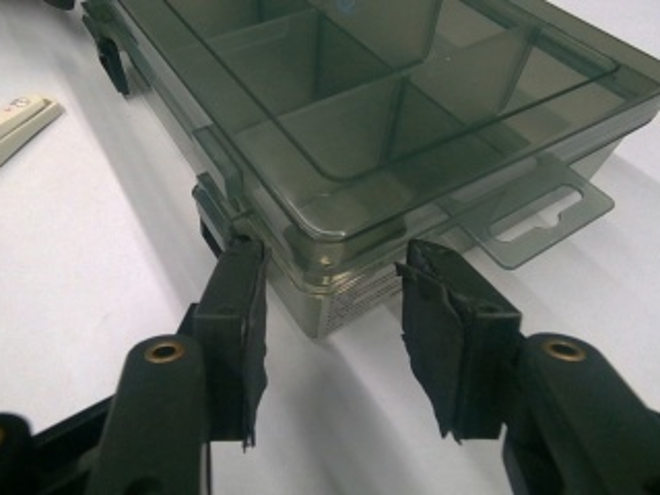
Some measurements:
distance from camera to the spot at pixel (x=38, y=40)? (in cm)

Roughly 21.8 cm

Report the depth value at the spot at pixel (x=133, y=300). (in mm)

Roughly 137 mm

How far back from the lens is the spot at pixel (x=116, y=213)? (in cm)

Roughly 15.6 cm

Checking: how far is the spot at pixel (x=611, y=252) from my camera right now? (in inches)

Roughly 6.3 in

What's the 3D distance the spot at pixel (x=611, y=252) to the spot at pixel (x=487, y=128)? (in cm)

Roughly 8.9 cm

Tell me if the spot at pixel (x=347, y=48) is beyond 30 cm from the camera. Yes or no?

No

